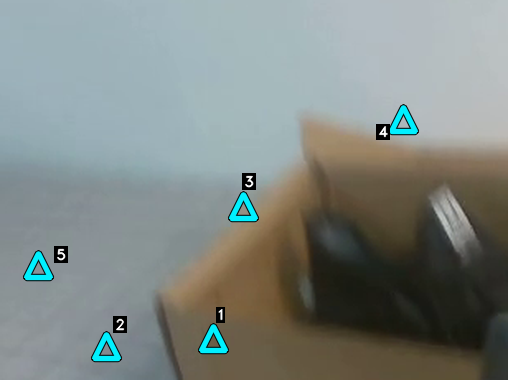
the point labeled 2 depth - 82.4 centimetres
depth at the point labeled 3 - 103.6 centimetres
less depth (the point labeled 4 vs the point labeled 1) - The point labeled 1
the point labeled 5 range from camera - 99.0 centimetres
